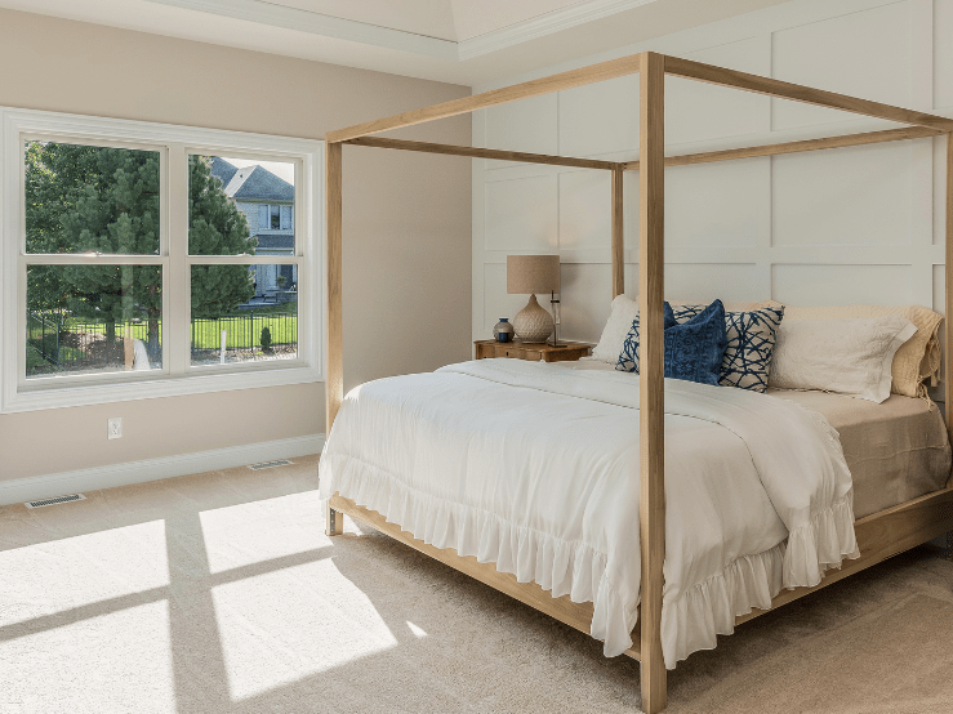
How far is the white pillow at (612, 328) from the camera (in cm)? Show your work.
Edge pixels: (627, 295), (601, 360)
True size: about 35.7 cm
Size in pixels = sqrt((627 - 601)^2 + (360 - 295)^2) = 70 px
Focal length: about 830 px
Depth = focal length * true size / size in pixels = 830 * 35.7 / 70 = 423.3 cm
